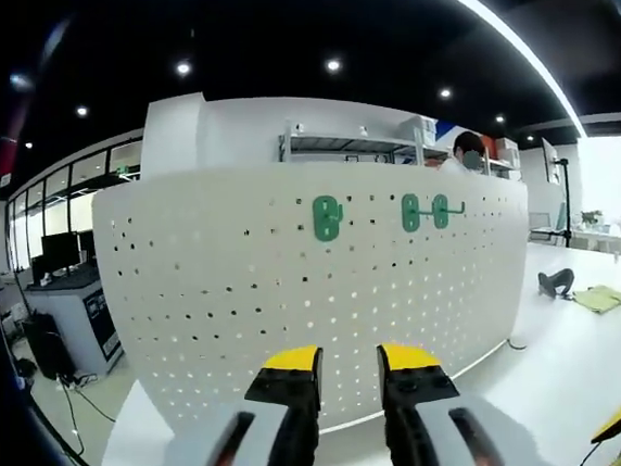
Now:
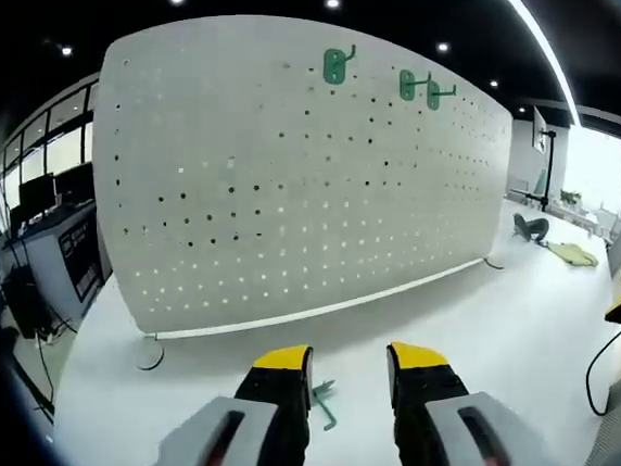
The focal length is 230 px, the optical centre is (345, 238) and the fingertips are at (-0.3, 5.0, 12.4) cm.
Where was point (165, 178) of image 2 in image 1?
[169, 301]
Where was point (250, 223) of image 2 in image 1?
[257, 342]
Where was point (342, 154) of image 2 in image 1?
[344, 294]
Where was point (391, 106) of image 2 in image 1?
[395, 244]
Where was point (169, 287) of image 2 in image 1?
[187, 389]
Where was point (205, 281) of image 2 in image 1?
[221, 387]
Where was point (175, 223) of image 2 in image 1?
[184, 338]
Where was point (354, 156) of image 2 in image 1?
[358, 294]
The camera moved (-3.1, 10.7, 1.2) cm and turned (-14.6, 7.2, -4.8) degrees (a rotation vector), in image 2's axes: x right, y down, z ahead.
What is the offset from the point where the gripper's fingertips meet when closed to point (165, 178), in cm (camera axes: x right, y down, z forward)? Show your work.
In image 1: (169, 301)
Lens distortion: too large to triangulate
Depth by eye ~ 16.5 cm
Right of the camera ~ -17.3 cm
Down from the camera ~ -5.8 cm
From the fingertips = (right, down, depth) - fingertips = (-17.3, -5.8, 16.5) - (-0.3, 5.0, 12.4) = (-17.0, -10.8, 4.1) cm
Between the fingers? no
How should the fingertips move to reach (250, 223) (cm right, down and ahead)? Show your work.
In image 1: (257, 342)
Lens distortion: too large to triangulate
Depth by eye ~ 22.4 cm
Right of the camera ~ -9.9 cm
Down from the camera ~ -1.6 cm
From the fingertips = (right, down, depth) - fingertips = (-9.9, -1.6, 22.4) - (-0.3, 5.0, 12.4) = (-9.6, -6.6, 10.0) cm
Between the fingers? no
